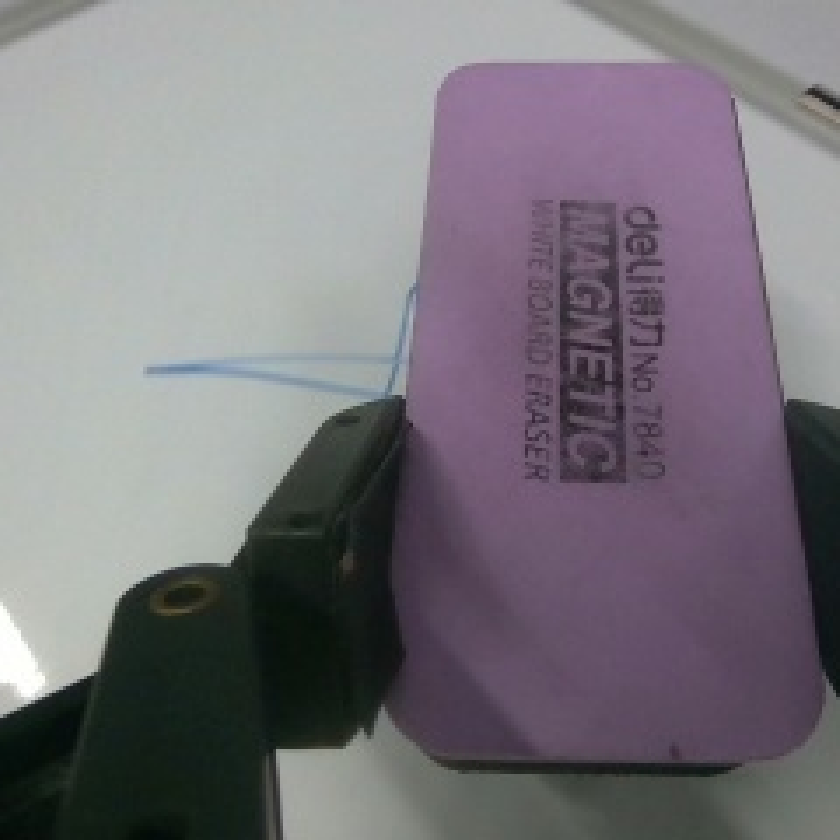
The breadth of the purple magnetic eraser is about 43 millimetres.
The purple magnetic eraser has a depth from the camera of 81 millimetres.
